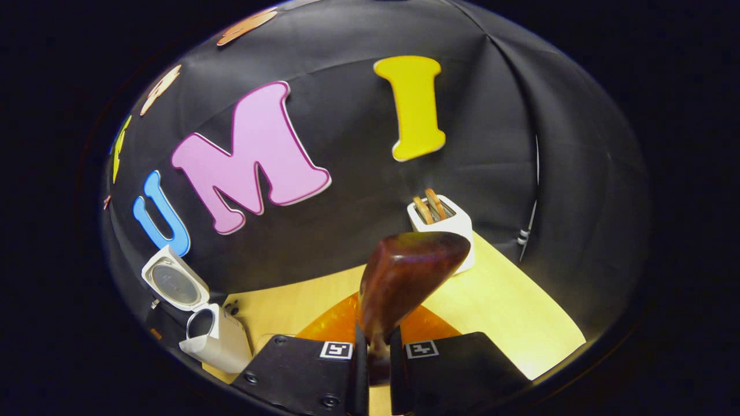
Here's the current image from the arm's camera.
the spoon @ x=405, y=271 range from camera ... 2.3 inches
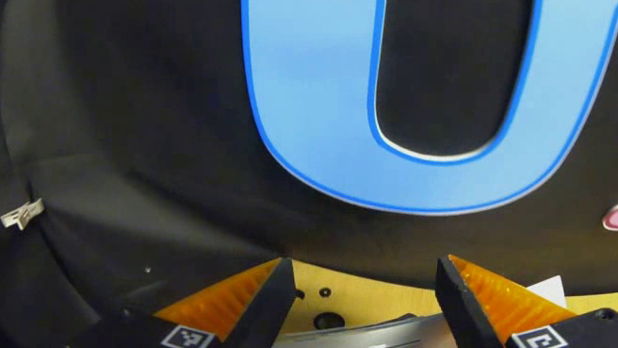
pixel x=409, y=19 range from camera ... 6.9 inches
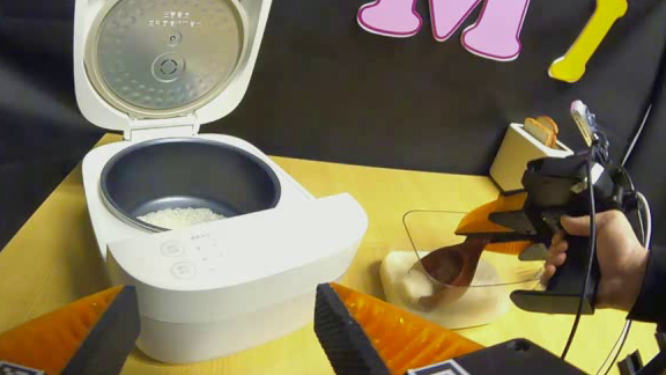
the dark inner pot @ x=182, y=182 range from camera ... 18.7 inches
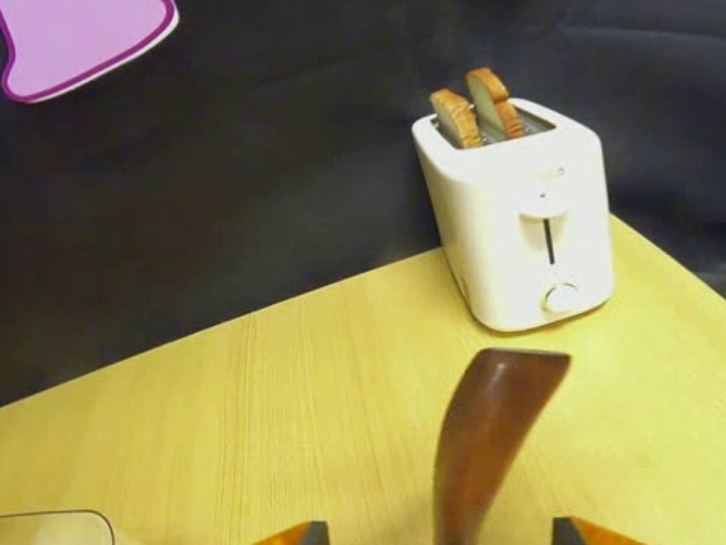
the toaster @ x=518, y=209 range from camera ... 12.7 inches
